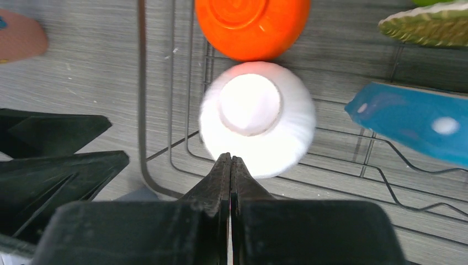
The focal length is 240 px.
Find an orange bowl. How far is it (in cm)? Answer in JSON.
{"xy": [252, 28], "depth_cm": 19.8}
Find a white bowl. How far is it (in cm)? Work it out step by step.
Location: (257, 111)
Endpoints: (205, 93), (311, 142)
Apparent size = sqrt((311 - 205)^2 + (142 - 93)^2) = 117 px
Real size ≈ 10.7 cm
Depth = focal length * real size / apparent size = 240 * 10.7 / 117 = 21.9 cm
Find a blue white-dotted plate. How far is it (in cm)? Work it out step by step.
Location: (418, 116)
Endpoints: (404, 144), (421, 89)
Apparent size = sqrt((421 - 404)^2 + (144 - 89)^2) = 58 px
Real size ≈ 2.9 cm
Depth = focal length * real size / apparent size = 240 * 2.9 / 58 = 12.0 cm
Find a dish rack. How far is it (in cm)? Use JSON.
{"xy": [356, 167], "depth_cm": 27.8}
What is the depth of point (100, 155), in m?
0.175
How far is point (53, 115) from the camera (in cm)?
20.6
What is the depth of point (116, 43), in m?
0.330
